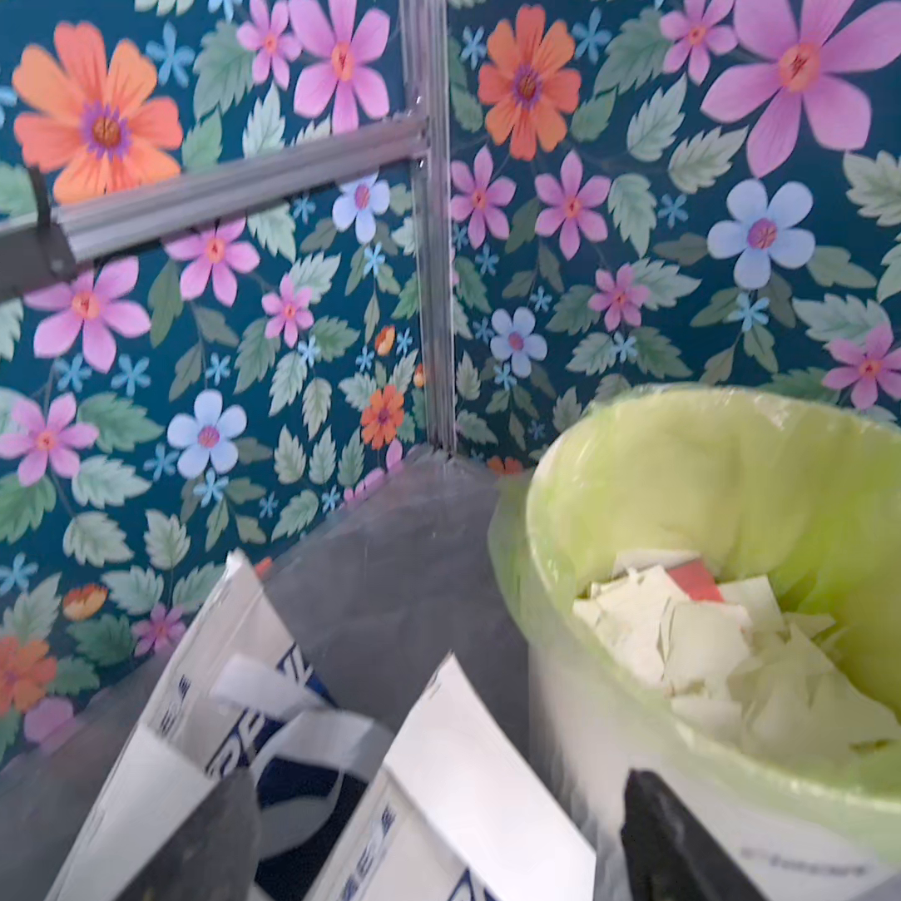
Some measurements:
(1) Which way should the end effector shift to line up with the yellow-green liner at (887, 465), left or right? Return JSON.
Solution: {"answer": "right"}
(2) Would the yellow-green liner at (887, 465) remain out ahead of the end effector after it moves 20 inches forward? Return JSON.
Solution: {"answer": false}
